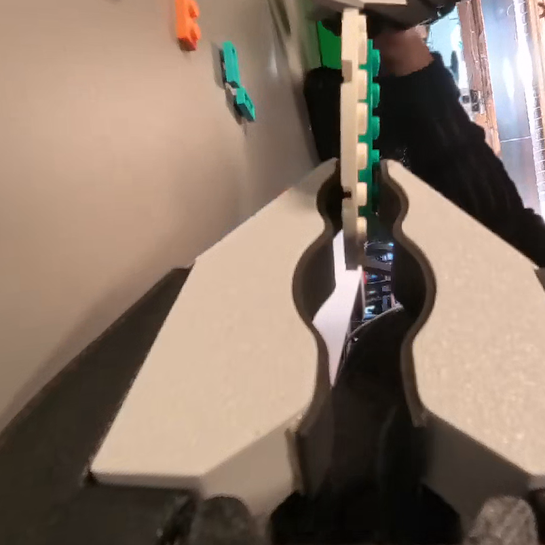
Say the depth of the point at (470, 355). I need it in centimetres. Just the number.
7.6
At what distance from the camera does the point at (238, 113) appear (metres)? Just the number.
0.229
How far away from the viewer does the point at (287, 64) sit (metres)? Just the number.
0.380
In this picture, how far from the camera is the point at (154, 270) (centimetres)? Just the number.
13.6
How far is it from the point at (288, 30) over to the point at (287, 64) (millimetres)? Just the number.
39
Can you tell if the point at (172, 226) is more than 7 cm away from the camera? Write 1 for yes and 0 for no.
1
